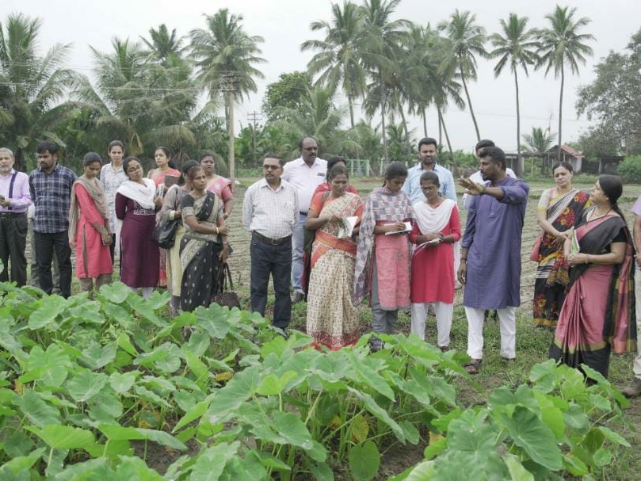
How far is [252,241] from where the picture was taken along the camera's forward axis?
5.97 m

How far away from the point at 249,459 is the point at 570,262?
2.86 meters

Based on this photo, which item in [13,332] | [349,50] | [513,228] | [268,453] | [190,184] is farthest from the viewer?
[349,50]

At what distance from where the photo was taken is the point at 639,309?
15.2ft

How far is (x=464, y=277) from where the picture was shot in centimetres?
531

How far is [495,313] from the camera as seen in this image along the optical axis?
267 inches

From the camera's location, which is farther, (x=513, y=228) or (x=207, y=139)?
(x=207, y=139)

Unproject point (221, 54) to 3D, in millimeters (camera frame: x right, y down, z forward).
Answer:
(-5447, -10245, 37879)

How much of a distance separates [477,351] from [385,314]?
0.78m

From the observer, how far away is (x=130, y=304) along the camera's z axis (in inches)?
176

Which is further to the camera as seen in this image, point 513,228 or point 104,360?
point 513,228

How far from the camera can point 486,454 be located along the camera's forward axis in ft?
7.69

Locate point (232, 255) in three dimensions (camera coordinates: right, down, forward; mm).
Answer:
(-1334, 228, 10446)

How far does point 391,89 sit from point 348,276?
38.7 metres

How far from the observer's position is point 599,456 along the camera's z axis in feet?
9.20

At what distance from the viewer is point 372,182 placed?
36827 millimetres

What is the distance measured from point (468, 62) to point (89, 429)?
4116 centimetres

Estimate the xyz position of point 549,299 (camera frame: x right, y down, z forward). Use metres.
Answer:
(2.03, 0.53, 6.07)

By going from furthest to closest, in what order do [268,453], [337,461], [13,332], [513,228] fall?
[513,228] → [13,332] → [337,461] → [268,453]

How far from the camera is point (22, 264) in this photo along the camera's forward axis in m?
6.88

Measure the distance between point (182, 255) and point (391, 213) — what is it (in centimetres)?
183

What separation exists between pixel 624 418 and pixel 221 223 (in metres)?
3.56

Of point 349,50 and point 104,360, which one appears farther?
point 349,50
